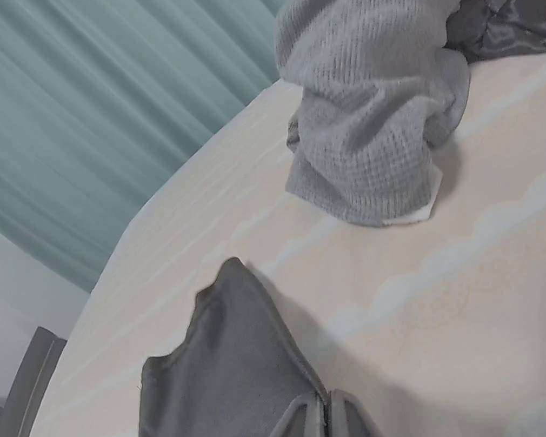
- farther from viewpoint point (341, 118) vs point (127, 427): point (127, 427)
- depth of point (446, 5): 15.7 cm
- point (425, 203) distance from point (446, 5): 16.6 cm
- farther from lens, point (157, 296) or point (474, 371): point (157, 296)
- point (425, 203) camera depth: 12.4 cm
